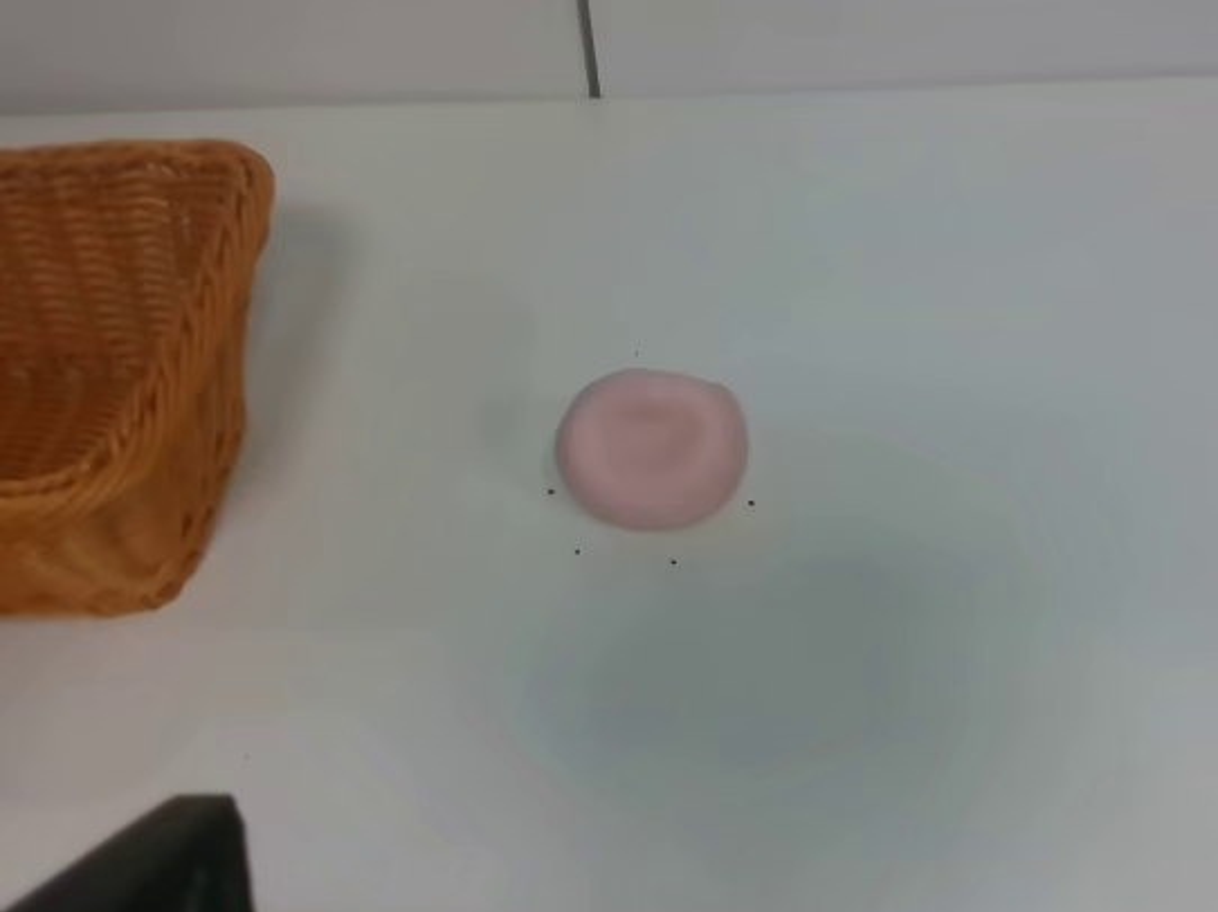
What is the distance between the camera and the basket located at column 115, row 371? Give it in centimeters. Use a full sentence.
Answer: The basket located at column 115, row 371 is at a depth of 55.6 centimeters.
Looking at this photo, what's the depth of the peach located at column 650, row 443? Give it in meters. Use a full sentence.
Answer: The range from the camera to the peach located at column 650, row 443 is 0.493 meters.
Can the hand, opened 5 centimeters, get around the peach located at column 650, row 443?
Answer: no
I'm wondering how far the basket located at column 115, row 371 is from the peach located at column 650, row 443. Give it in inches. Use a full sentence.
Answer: Measured point to point, the peach located at column 650, row 443 and the basket located at column 115, row 371 are 9.0 inches apart.
